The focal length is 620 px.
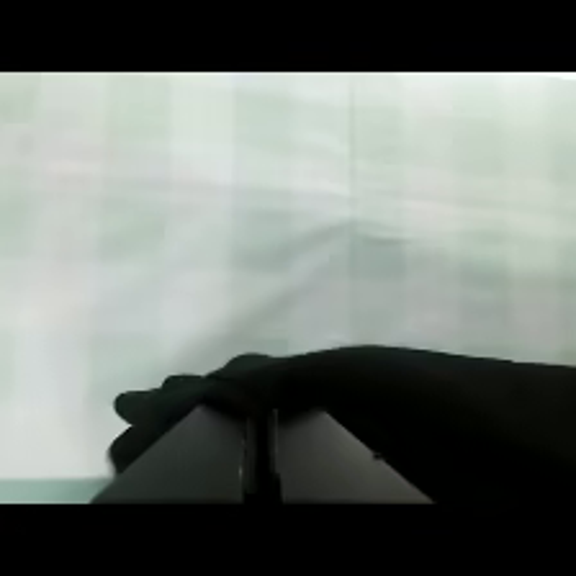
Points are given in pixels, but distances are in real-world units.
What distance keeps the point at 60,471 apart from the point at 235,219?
0.172 metres

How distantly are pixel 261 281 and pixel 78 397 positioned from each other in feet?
0.404

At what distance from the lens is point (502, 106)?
0.432 m

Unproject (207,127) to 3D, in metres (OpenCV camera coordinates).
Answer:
(-0.037, -0.104, 0.376)

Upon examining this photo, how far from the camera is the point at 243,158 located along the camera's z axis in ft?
1.243

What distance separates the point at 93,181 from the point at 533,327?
0.298 metres

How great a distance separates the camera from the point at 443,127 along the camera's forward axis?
16.44 inches

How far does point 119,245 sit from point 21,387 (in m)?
0.093

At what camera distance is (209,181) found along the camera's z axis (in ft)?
1.219

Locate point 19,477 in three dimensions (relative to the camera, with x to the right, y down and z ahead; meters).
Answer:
(-0.130, 0.094, 0.322)

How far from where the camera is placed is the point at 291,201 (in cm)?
38.3

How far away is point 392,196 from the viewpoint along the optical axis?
0.401 meters

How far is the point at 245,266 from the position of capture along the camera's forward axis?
0.371m

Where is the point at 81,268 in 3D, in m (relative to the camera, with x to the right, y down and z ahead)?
(-0.105, -0.016, 0.346)

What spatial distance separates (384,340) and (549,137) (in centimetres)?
19.5

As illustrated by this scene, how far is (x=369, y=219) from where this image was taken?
395mm

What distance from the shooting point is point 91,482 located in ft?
1.087

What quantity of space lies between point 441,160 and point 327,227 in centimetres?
9.6
